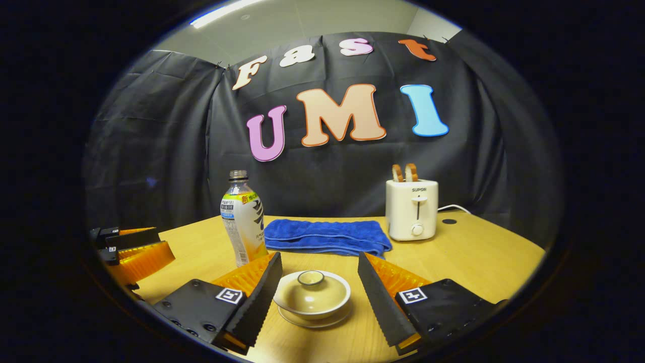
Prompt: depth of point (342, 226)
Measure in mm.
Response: 471 millimetres

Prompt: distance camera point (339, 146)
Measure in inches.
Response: 28.4 inches

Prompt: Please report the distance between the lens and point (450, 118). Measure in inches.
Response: 19.9 inches

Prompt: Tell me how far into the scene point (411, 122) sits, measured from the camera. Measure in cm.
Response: 60.6 centimetres

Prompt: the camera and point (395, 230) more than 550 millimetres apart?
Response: no

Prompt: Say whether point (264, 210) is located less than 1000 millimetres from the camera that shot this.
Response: yes

